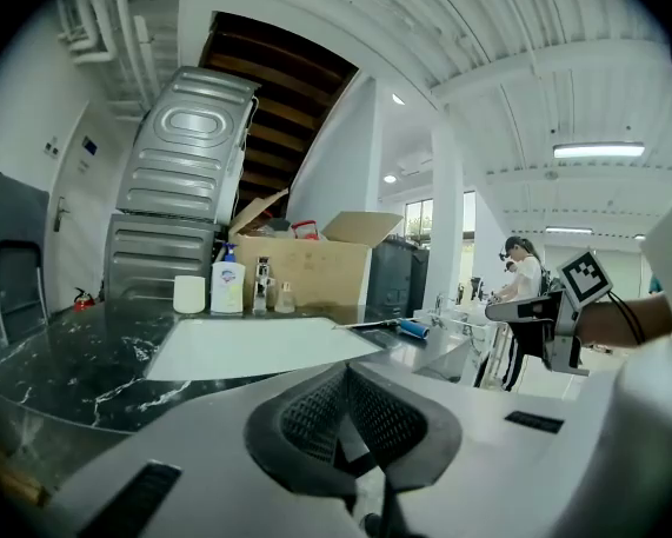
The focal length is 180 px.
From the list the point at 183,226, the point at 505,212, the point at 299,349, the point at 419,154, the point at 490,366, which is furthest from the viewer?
the point at 505,212

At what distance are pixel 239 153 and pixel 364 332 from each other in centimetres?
111.1

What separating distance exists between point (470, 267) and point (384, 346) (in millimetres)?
5450

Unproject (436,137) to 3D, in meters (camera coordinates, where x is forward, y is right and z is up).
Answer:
(1.577, 1.096, 1.499)

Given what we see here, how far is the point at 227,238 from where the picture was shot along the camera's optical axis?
0.82 m

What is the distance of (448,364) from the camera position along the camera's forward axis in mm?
351

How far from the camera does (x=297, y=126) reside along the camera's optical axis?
157.6cm

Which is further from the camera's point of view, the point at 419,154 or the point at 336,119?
the point at 419,154

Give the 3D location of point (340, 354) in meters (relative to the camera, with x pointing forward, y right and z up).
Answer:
(0.320, 0.008, -0.166)

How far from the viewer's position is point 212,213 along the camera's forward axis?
714mm

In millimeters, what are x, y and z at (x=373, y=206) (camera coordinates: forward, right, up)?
(1160, 252, 426)

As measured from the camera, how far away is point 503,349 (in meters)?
1.45

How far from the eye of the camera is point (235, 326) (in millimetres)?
401

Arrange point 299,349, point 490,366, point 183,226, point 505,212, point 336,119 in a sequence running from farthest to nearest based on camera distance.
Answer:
1. point 505,212
2. point 336,119
3. point 490,366
4. point 183,226
5. point 299,349

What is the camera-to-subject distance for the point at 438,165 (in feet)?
5.11

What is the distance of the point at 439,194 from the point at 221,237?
1.83 metres

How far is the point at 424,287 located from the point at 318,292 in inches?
55.12

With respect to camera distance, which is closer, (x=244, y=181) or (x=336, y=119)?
(x=336, y=119)

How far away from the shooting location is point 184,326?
333 mm

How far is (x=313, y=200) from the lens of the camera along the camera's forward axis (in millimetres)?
1844

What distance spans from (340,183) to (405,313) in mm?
1293

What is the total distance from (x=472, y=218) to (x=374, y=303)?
4.82 m
